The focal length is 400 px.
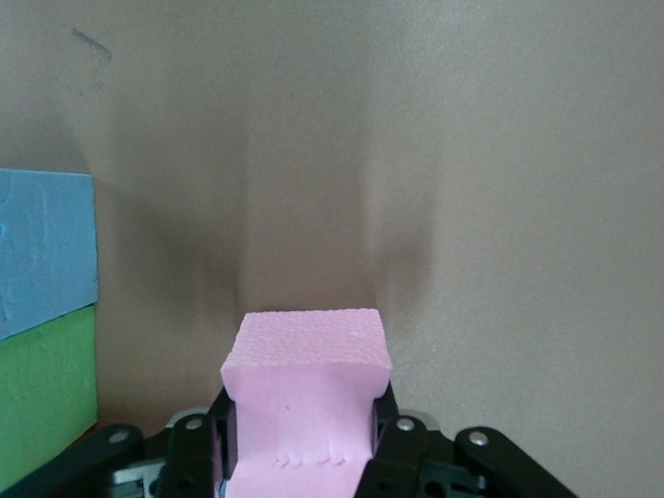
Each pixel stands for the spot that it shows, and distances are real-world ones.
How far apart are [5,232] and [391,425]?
0.145m

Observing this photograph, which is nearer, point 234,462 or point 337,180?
point 234,462

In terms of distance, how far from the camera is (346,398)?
0.133m

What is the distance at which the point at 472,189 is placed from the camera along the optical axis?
6.86 inches

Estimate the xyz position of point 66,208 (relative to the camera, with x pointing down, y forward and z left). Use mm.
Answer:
(-19, 168, 113)

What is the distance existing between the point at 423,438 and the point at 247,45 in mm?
164

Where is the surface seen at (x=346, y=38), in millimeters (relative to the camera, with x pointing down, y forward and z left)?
(-90, 168, -5)

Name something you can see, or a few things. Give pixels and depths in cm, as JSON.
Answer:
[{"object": "green block", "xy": [42, 410], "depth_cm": 16.5}, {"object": "blue block", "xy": [42, 250], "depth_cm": 15.5}, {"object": "pink block", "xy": [306, 358], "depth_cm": 13.4}]

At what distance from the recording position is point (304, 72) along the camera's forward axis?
0.560 ft

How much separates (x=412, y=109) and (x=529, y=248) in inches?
3.14

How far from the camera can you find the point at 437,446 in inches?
4.43

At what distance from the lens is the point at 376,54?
168mm

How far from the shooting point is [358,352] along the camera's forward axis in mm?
139

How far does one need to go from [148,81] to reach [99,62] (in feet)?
0.077

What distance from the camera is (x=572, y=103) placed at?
0.548ft

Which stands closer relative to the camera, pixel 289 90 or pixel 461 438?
pixel 461 438

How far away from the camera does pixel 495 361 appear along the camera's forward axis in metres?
0.184

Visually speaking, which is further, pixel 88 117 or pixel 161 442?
pixel 88 117
